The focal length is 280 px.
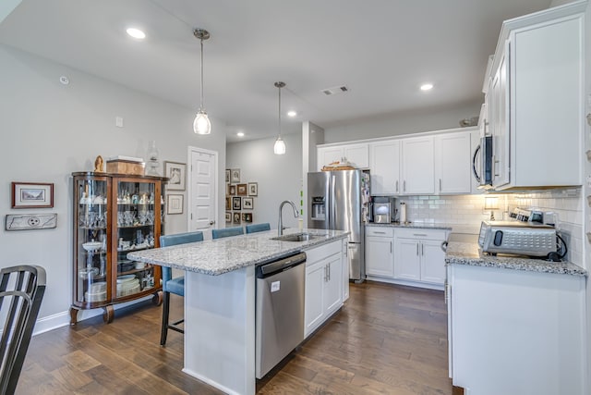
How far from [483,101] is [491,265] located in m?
3.33

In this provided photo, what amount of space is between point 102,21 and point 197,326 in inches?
96.4

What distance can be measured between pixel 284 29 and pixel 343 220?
9.49 ft

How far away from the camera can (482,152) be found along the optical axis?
2.21m

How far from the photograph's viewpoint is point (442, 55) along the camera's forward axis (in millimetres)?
2742

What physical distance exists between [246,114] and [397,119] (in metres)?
2.58

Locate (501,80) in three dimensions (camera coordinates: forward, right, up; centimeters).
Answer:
(176, 129, 73)

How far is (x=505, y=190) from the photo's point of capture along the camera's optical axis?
2.15 meters

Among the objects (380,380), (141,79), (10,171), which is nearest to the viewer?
(380,380)

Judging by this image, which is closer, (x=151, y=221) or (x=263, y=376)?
(x=263, y=376)

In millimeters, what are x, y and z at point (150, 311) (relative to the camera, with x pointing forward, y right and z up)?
(3295, -1697, -1334)

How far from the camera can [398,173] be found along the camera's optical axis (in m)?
4.46

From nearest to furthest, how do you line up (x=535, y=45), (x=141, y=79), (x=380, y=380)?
(x=535, y=45), (x=380, y=380), (x=141, y=79)

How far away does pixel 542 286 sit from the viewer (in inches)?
60.5

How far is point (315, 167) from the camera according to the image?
5238mm

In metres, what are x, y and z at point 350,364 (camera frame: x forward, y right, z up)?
(2.20, 0.43, -1.31)

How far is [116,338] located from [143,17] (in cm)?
279

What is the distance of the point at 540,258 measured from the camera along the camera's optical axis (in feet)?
5.57

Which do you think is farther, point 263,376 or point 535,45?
point 263,376

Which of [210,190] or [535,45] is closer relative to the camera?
[535,45]

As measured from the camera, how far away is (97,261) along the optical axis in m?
3.05

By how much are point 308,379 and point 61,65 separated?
3773mm

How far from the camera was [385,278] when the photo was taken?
4375 mm
